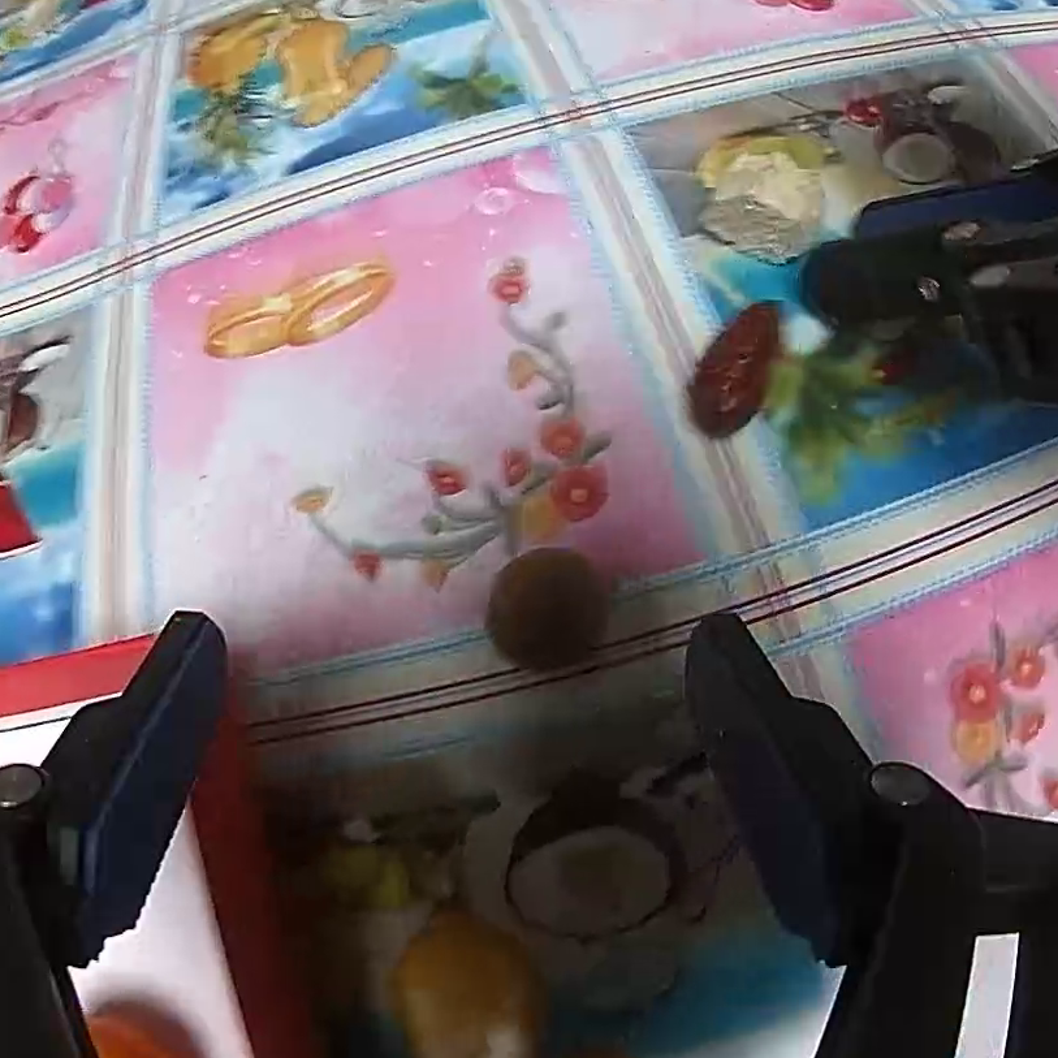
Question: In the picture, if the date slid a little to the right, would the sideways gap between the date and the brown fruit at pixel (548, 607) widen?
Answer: yes

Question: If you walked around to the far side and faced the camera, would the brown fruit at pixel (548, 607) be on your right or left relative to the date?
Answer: right

